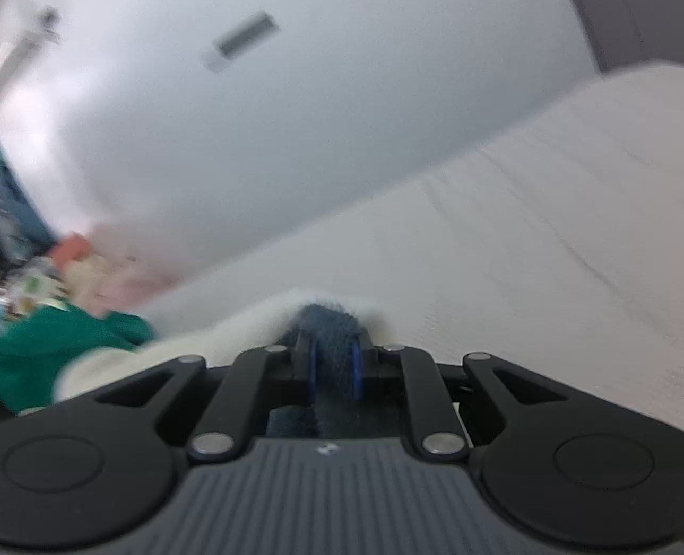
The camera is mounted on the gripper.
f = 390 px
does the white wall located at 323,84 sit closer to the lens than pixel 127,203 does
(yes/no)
yes
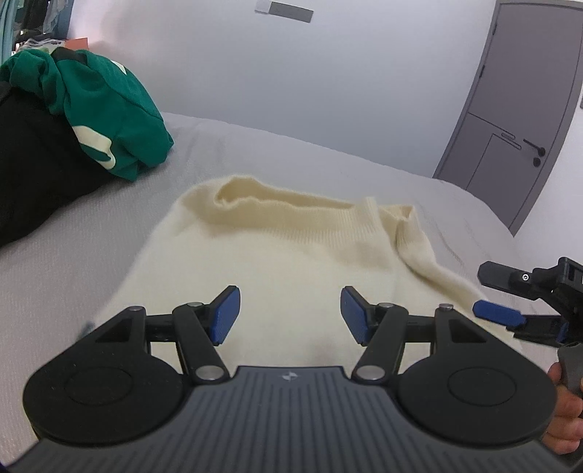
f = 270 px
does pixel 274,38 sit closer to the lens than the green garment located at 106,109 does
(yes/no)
no
